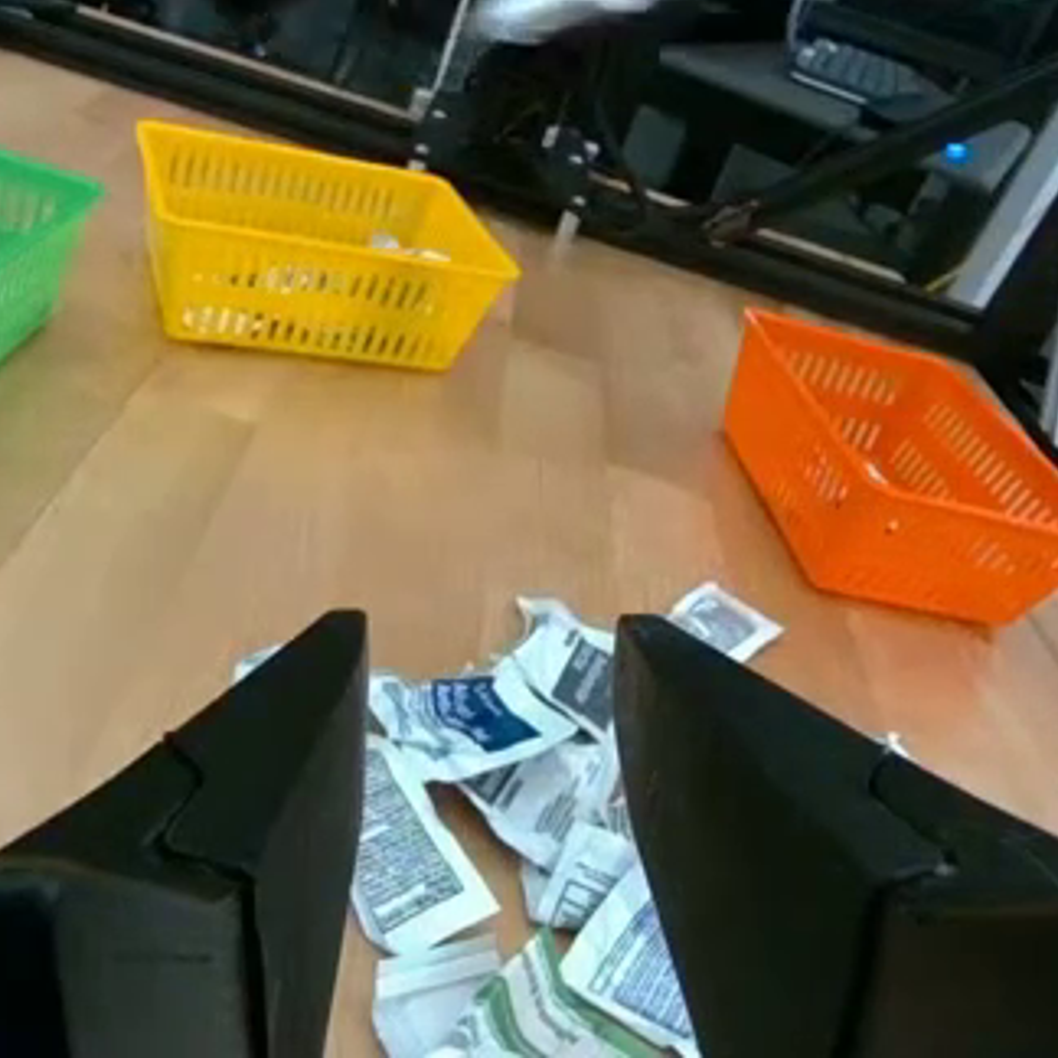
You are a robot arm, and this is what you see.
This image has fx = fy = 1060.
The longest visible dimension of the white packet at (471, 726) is 48 mm.
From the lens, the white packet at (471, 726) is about 281 mm away.
